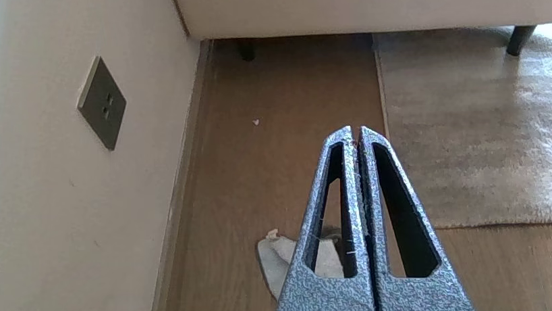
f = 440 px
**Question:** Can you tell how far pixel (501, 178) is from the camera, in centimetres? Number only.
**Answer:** 83.1

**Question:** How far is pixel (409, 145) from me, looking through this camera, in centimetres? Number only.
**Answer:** 90.1

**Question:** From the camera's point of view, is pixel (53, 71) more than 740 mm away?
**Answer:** no

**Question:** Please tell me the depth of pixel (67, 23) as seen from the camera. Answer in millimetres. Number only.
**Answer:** 503

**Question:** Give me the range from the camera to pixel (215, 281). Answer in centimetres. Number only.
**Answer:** 79.5

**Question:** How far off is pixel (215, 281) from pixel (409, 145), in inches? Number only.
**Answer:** 18.5

